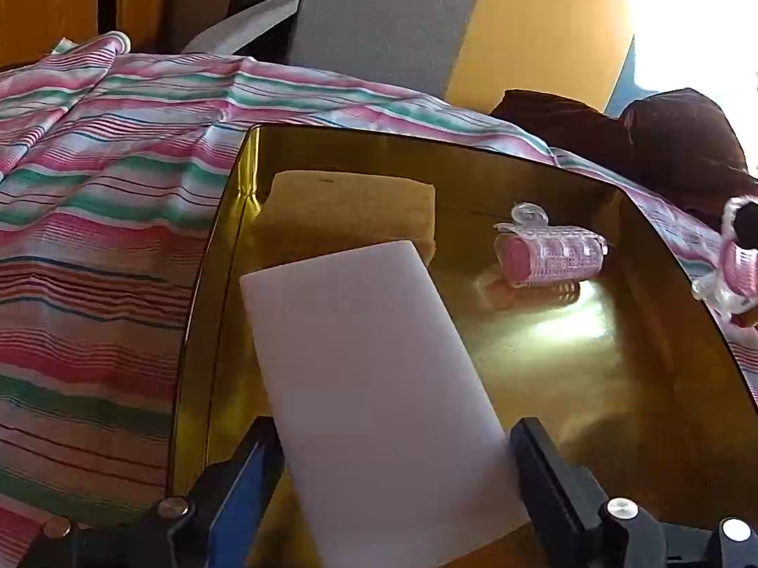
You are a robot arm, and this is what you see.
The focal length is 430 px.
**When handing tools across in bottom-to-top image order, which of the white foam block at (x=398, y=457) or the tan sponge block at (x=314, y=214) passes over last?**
The tan sponge block

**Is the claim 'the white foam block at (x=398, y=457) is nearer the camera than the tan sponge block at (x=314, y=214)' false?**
No

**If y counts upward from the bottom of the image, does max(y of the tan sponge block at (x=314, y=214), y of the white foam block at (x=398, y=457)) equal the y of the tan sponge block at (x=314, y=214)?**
Yes

